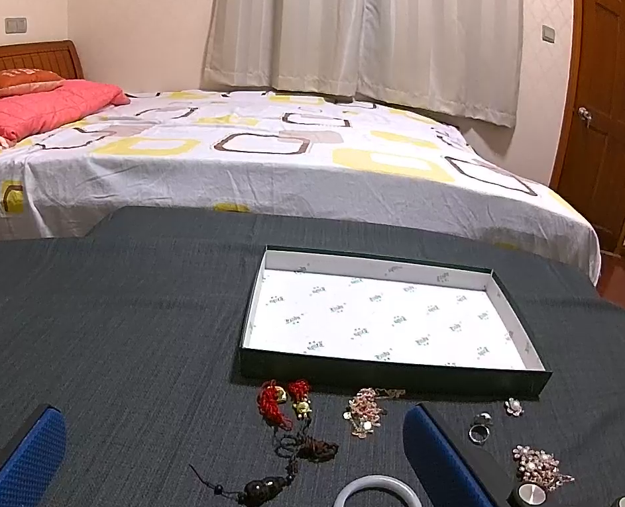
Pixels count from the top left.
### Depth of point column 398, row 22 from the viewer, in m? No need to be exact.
~1.81 meters

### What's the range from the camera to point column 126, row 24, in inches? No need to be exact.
~74 inches

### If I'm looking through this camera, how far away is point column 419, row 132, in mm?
~1430 millimeters

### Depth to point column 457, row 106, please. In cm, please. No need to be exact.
~196 centimeters

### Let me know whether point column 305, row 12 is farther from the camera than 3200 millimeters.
No

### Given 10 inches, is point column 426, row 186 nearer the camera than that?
No

